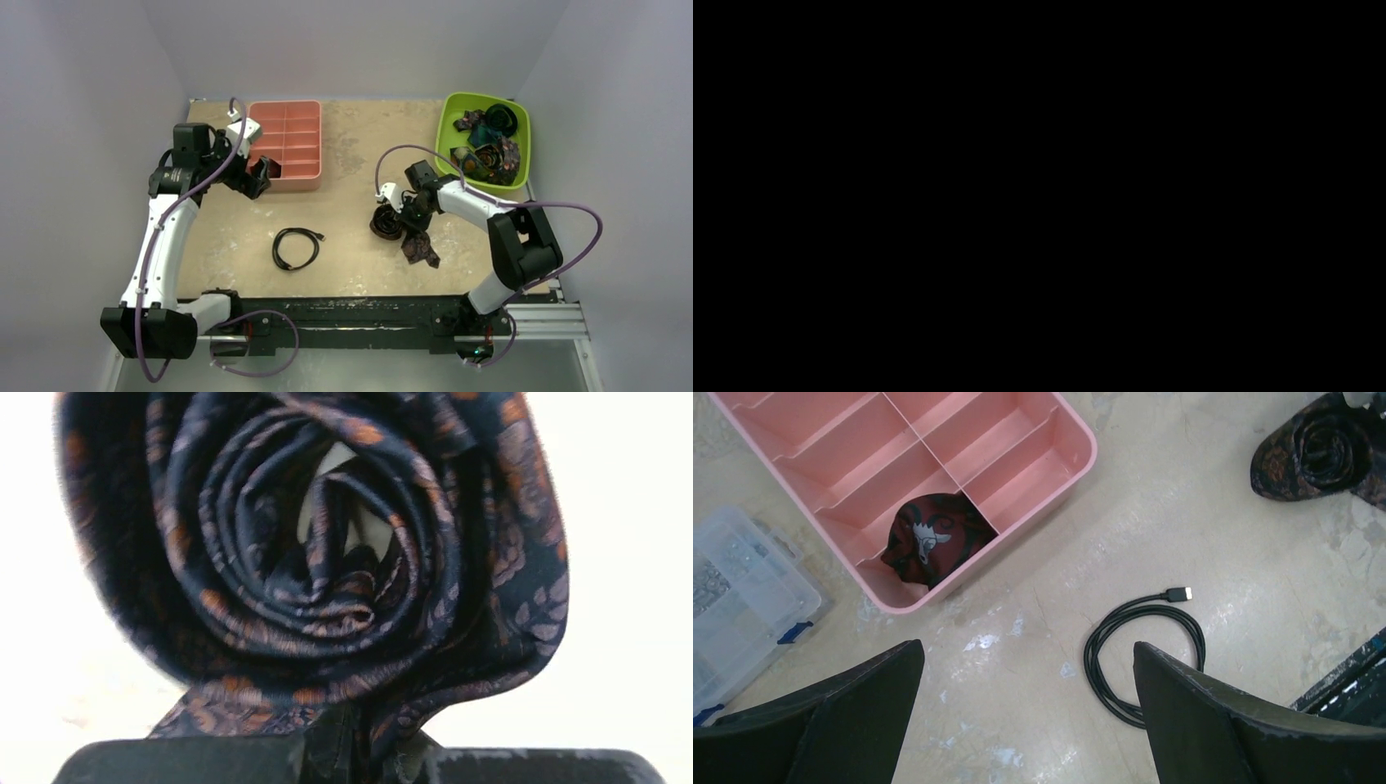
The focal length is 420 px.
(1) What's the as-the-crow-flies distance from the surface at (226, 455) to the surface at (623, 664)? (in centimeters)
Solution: 14.8cm
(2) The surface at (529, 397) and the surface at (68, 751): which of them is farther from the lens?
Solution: the surface at (68, 751)
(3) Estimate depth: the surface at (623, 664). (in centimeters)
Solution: 14.3cm
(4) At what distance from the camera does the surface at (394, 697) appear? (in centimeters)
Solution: 10.8cm
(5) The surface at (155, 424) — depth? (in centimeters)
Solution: 10.8cm
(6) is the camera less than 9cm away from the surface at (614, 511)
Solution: no
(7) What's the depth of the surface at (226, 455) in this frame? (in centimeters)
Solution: 10.7cm
